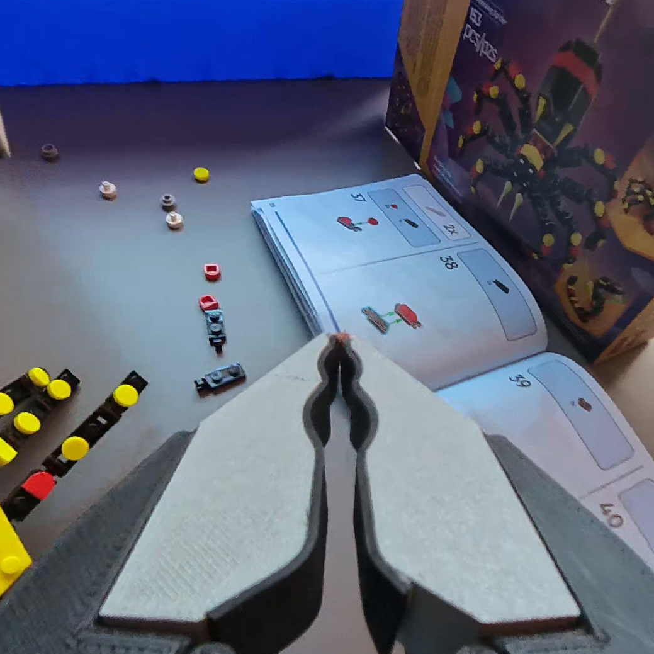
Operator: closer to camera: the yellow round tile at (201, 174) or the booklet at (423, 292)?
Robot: booklet
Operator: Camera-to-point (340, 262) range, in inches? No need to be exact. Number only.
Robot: 10
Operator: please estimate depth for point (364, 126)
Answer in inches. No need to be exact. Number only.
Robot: 13
